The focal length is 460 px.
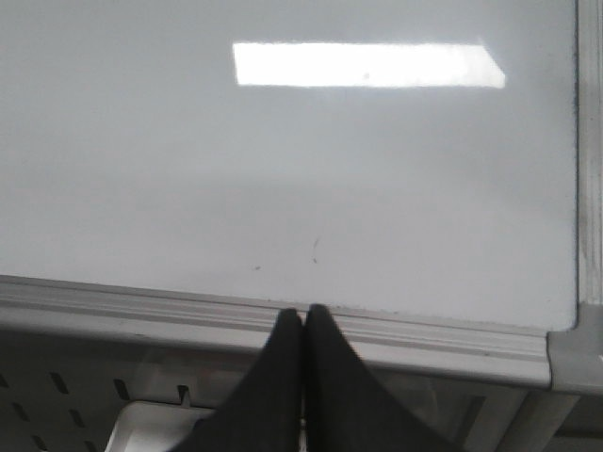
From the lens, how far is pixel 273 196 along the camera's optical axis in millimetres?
205

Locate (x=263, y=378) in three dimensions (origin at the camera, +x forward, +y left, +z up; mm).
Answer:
(81, 7, -29)

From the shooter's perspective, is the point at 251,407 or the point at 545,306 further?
the point at 545,306

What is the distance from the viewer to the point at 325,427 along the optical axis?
0.067 m

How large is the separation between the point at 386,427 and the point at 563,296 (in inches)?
6.52

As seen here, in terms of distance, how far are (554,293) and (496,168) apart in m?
0.059

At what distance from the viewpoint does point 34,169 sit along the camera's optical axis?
20.8 cm

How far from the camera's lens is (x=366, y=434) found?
2.53 inches

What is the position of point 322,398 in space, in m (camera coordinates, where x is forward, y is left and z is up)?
(0.076, -0.003, -0.030)

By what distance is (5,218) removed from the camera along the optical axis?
0.659 ft

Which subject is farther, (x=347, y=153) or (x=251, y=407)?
(x=347, y=153)

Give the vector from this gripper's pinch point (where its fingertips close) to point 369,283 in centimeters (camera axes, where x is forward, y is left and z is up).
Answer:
(8.3, -2.7, 0.2)

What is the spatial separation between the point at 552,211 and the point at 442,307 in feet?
0.211

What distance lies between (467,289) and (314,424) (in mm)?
132

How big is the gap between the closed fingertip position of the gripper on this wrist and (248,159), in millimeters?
110

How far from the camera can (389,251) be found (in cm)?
20.3

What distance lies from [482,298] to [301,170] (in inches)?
3.78

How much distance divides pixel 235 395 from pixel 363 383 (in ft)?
0.071

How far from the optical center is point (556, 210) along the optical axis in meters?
0.203

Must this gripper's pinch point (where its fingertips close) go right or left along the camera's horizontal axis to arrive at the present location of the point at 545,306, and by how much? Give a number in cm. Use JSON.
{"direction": "right", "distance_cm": 10.2}

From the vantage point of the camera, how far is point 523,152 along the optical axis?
20.8cm

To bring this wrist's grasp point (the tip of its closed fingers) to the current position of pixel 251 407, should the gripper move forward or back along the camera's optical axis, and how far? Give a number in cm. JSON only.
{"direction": "back", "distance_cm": 4.5}

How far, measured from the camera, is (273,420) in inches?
2.70

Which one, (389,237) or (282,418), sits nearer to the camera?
(282,418)

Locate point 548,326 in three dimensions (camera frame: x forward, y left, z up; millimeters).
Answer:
(197, -103, -47)
